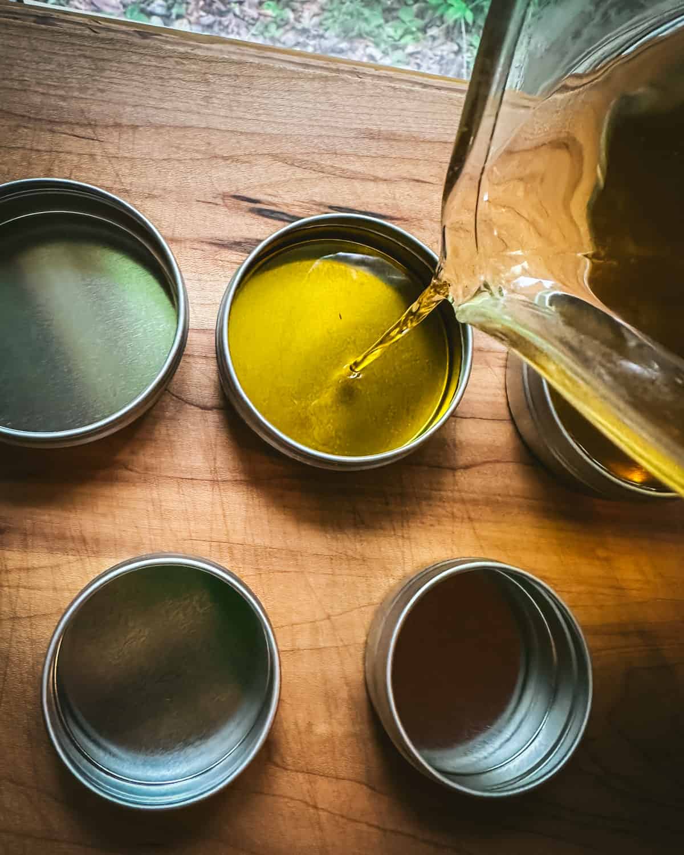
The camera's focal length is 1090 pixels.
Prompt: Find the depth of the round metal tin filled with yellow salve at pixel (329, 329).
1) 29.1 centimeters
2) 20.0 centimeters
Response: 1

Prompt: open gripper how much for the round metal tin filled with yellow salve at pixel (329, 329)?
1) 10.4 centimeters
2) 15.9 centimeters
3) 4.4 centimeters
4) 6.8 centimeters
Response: 4

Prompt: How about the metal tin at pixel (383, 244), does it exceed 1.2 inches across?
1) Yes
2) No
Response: 1

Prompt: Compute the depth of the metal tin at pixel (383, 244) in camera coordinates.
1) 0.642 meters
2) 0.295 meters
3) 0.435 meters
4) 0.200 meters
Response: 2

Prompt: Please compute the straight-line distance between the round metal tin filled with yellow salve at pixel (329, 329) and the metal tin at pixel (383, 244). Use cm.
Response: 2.8 centimeters

